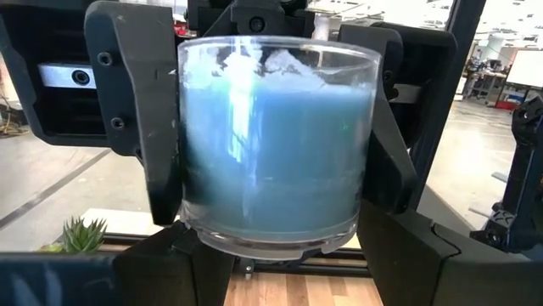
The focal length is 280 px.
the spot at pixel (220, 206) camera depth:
0.067 meters.
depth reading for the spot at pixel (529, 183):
0.541 meters.
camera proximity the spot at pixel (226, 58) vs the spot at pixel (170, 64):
The spot at pixel (226, 58).
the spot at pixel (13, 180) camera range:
2.397 meters.
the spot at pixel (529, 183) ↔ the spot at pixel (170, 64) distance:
0.711 meters.
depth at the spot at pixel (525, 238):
0.562 meters.
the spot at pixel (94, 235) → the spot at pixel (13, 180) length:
2.674 meters.
